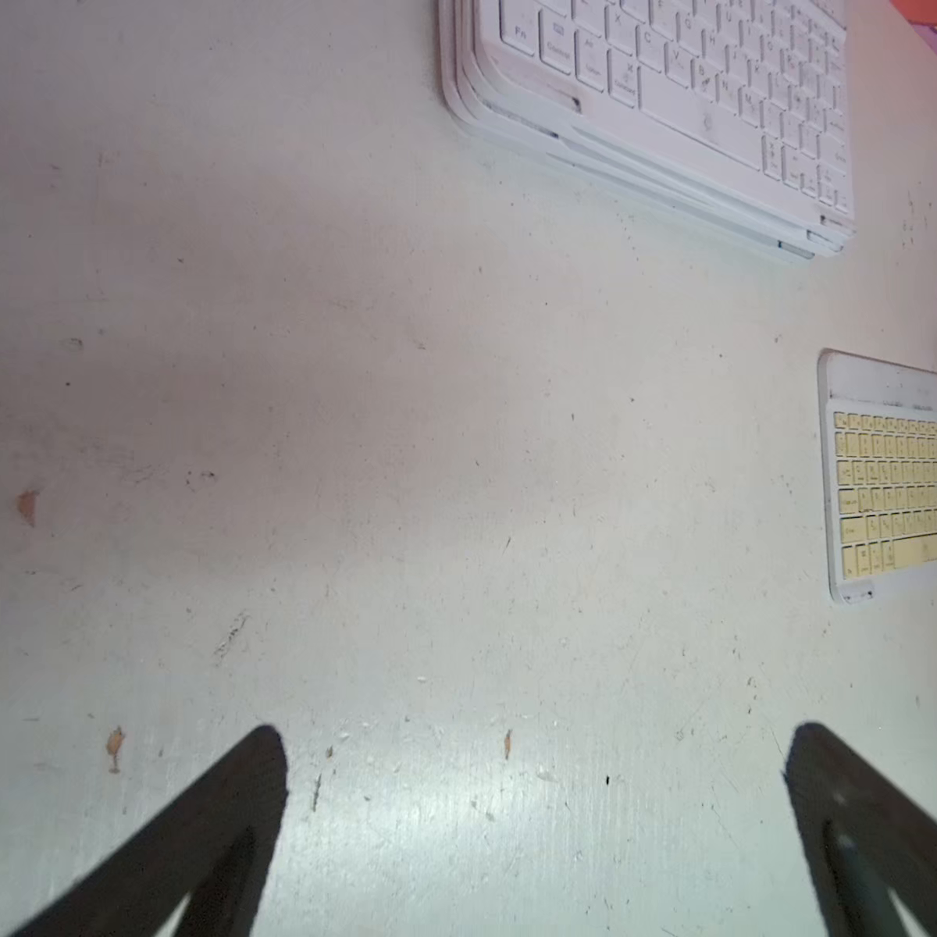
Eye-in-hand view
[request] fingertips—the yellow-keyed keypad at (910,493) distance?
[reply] Approximately 39.5 cm
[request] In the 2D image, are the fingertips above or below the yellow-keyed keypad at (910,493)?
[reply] Below
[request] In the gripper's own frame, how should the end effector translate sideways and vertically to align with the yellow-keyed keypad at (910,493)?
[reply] 27.3 cm right; 10.3 cm down
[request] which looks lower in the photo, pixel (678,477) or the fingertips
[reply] The fingertips
